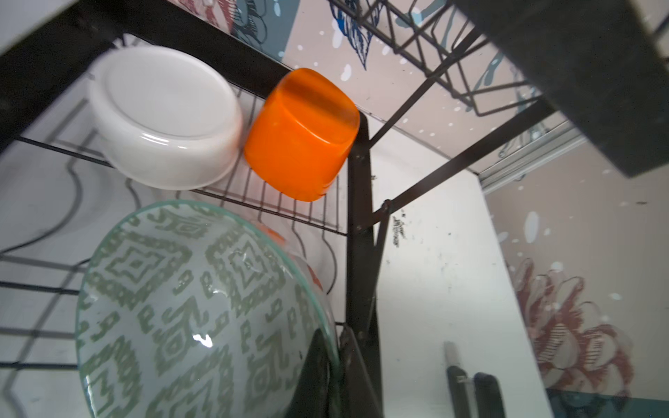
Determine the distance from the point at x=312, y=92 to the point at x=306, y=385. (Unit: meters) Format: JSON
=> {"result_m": 0.221}
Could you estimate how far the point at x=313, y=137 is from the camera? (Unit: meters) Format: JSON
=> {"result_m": 0.207}
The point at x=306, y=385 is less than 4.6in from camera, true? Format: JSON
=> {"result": true}
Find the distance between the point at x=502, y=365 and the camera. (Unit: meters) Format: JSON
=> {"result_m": 0.349}
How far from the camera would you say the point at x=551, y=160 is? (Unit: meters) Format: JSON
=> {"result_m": 0.519}
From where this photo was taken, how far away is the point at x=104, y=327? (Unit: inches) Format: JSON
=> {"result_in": 4.2}
